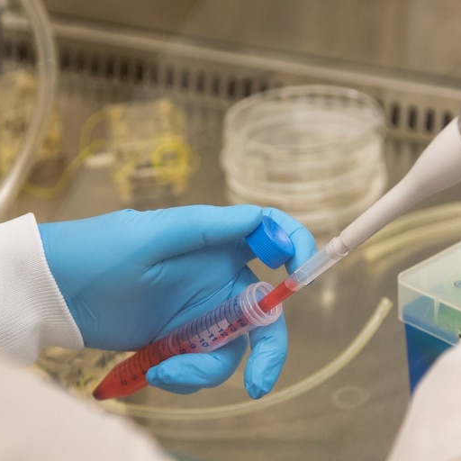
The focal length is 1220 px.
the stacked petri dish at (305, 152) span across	10.0 cm
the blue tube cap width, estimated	2.1 cm
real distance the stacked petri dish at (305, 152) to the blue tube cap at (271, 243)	22.2 cm
